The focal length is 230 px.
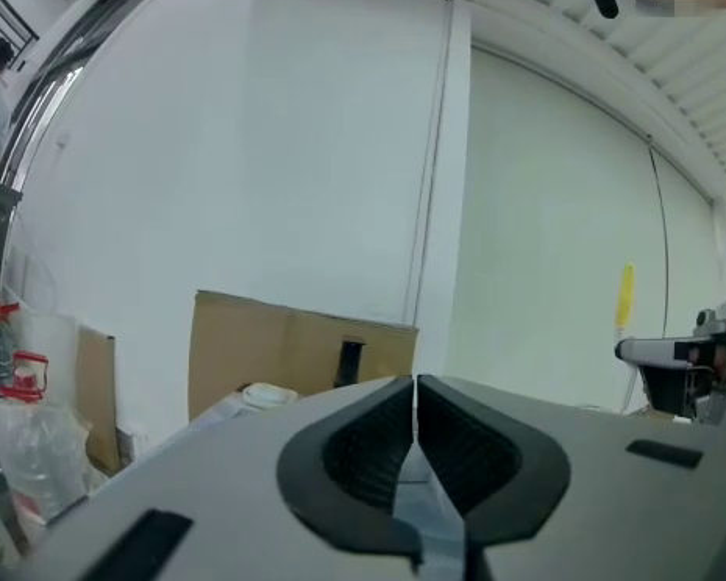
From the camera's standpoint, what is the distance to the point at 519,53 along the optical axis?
782 mm

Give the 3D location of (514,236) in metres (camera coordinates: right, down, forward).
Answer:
(0.616, -0.212, 0.820)

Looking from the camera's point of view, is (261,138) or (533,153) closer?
(261,138)

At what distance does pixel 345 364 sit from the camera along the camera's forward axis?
504 millimetres

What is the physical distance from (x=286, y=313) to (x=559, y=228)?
1153 mm

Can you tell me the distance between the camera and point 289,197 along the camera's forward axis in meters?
0.657

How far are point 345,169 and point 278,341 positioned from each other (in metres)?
0.517

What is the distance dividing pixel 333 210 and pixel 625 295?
0.666 metres

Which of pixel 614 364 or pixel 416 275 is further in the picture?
pixel 614 364

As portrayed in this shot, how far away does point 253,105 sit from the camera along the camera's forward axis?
26.00 inches

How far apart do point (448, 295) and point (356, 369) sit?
310 millimetres

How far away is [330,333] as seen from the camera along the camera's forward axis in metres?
0.608

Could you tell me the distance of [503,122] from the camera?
0.821m

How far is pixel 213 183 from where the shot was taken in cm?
65.7

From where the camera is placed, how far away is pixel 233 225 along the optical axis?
65.5 centimetres

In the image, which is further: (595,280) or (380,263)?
(595,280)

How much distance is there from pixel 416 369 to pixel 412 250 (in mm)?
328

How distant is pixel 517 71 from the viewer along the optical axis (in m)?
0.820

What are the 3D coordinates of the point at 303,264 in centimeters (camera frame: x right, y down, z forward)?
(-16.4, -6.9, 65.3)

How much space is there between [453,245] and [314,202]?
0.419 meters

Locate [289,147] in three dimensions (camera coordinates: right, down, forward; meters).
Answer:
(-0.245, -0.435, 0.659)
